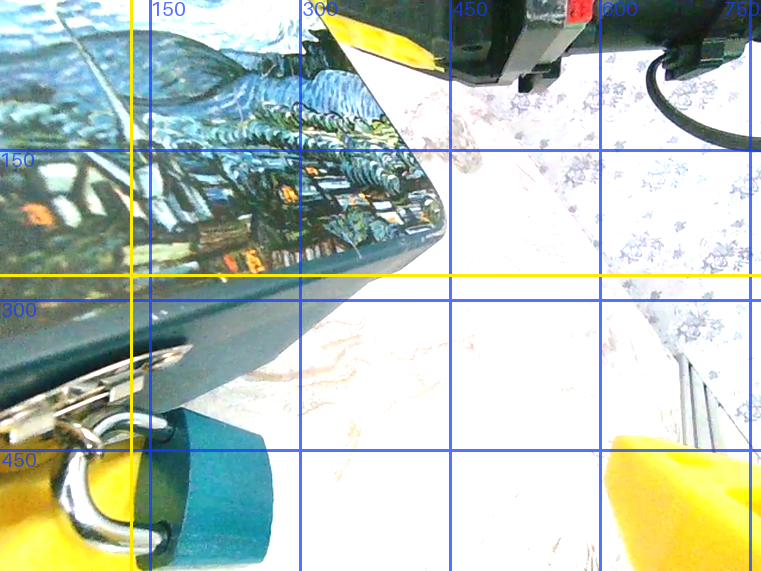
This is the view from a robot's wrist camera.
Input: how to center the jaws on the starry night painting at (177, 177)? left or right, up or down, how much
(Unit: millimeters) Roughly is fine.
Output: Slide 30 mm left and 57 mm up.
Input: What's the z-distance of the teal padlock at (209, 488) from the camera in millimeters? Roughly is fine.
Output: 80 mm.
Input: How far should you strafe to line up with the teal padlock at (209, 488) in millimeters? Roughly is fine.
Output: About 32 mm left.
